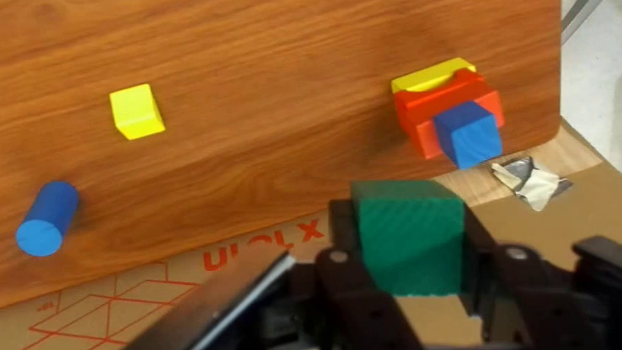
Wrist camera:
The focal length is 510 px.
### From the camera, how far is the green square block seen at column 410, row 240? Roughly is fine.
Approx. 15 centimetres.

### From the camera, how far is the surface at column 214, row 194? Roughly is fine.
Approx. 45 centimetres.

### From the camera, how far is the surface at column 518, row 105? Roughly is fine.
Approx. 46 centimetres.

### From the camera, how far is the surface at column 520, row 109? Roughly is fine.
Approx. 47 centimetres.

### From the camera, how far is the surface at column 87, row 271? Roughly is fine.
Approx. 46 centimetres.

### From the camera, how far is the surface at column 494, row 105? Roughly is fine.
Approx. 35 centimetres.

